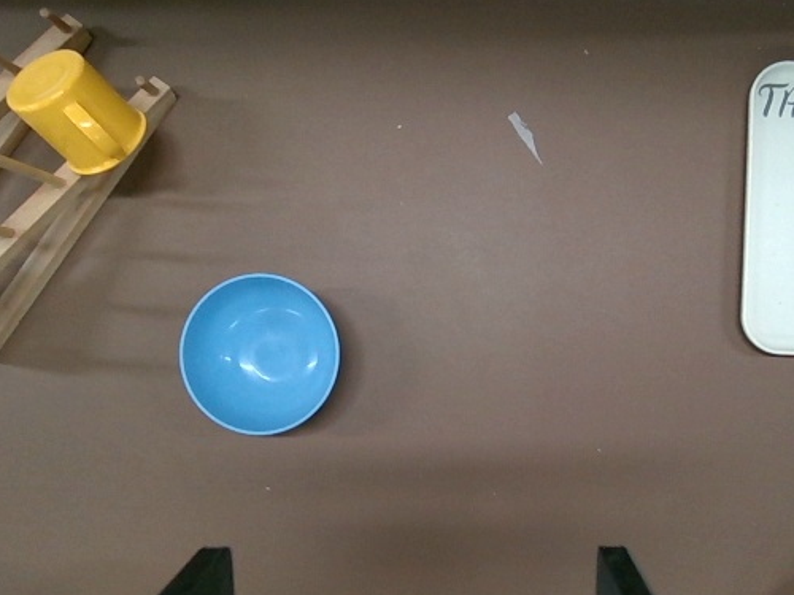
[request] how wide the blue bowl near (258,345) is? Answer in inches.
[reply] Around 5.3 in, I'd say.
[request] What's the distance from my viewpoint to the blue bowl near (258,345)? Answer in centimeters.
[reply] Approximately 55.0 cm.
